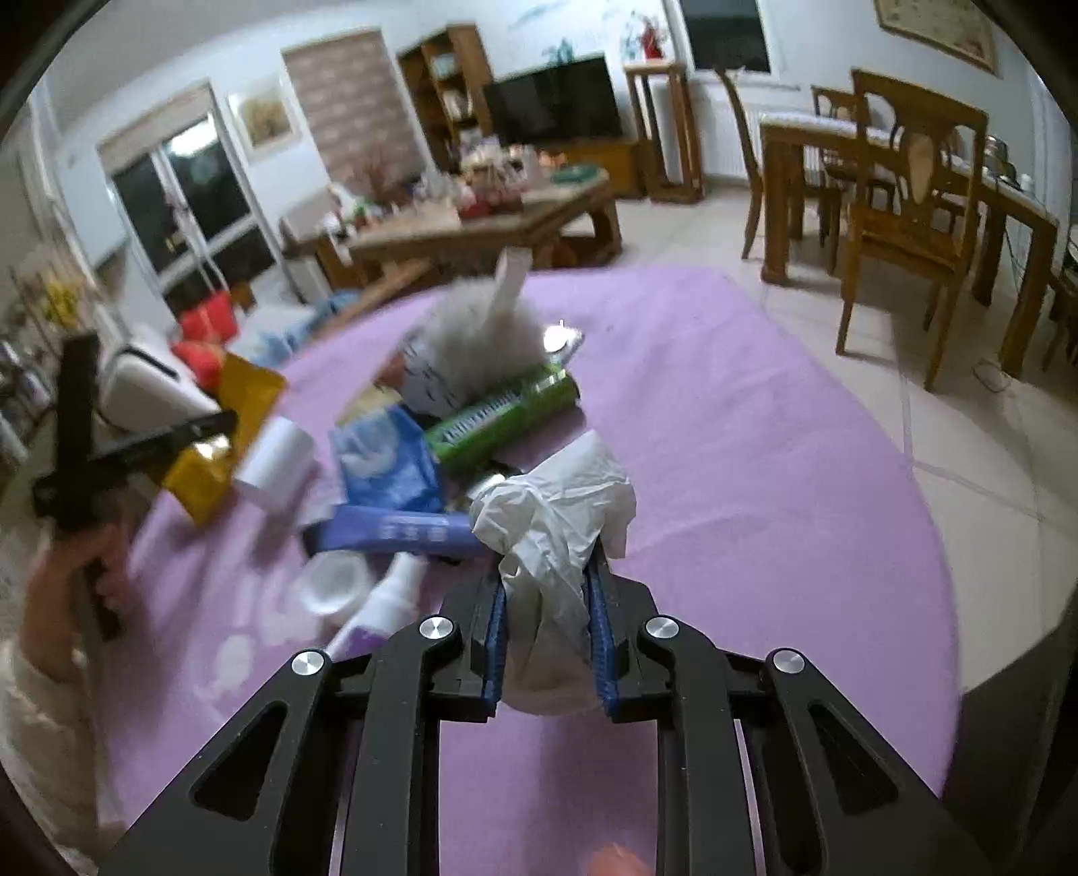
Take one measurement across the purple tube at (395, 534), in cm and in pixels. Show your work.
True size: about 1.7 cm
Edge pixels: (395, 510), (395, 553)
Apparent size = 553 - 510 = 43 px
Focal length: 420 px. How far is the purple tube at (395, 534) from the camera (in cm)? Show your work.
Distance = focal length * true size / apparent size = 420 * 1.7 / 43 = 16.6 cm
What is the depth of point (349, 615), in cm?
14.4
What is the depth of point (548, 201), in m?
1.588
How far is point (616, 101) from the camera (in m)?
2.301
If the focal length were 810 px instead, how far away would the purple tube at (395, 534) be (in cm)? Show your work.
Distance = focal length * true size / apparent size = 810 * 1.7 / 43 = 32.0 cm
